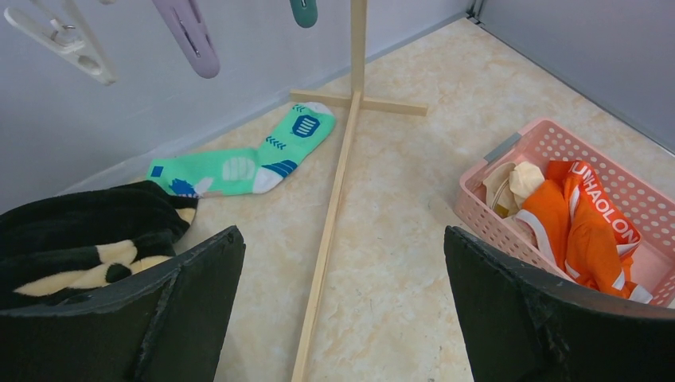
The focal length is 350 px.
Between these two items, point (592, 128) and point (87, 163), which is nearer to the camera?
point (87, 163)

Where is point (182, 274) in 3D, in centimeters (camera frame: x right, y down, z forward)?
(-4.4, 2.3, 9.4)

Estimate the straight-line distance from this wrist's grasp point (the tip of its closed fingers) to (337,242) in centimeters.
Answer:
39.5

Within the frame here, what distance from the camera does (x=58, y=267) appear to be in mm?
356

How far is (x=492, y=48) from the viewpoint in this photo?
30.30 inches

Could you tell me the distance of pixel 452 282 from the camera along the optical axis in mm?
138

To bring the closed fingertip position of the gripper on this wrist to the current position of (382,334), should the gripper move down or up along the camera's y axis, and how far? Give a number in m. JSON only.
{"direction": "down", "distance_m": 0.177}

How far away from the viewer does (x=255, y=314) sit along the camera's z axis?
486mm

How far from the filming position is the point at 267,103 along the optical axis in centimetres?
69.9

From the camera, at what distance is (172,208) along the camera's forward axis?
545 mm

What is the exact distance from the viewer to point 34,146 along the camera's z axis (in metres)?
0.514

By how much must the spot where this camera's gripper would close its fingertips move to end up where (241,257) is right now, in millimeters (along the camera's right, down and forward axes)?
(-44, 9, -1)

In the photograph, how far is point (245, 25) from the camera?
57.6 centimetres

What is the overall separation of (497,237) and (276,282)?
0.329m

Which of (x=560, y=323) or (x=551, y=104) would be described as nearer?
(x=560, y=323)

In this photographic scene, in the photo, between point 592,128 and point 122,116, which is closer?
point 122,116

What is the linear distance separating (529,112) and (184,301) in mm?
727

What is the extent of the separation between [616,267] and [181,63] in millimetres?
688

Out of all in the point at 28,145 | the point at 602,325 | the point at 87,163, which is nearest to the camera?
the point at 602,325

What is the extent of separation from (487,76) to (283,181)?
0.483 metres

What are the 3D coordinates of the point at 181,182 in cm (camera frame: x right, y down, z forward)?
(-27.6, -1.4, 58.6)

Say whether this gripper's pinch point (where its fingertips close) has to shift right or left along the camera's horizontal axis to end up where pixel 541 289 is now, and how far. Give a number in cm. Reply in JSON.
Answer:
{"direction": "right", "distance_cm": 4.7}

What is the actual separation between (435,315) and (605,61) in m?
0.637

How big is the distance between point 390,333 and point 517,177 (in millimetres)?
307

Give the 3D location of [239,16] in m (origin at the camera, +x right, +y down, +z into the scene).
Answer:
(-0.170, -0.286, 0.558)

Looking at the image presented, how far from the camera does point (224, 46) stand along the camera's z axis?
58.1 centimetres

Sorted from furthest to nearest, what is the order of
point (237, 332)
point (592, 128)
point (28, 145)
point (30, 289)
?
point (592, 128) → point (28, 145) → point (237, 332) → point (30, 289)
